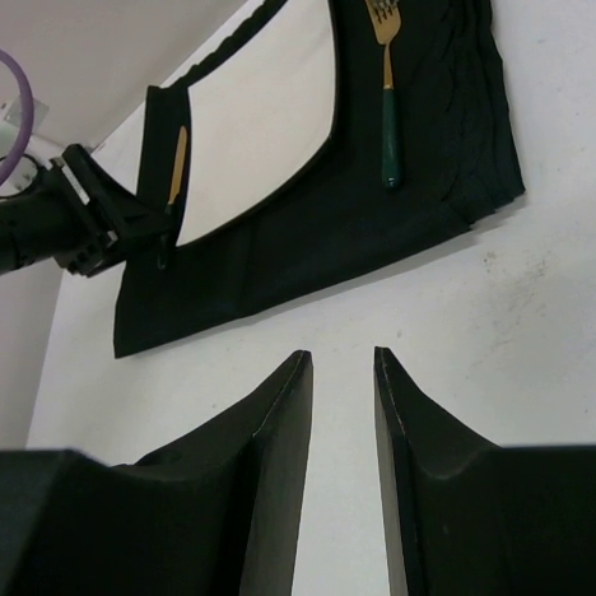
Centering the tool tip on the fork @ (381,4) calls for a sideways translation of 2.4cm to the right.
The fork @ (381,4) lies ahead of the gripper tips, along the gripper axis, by 35.0cm.
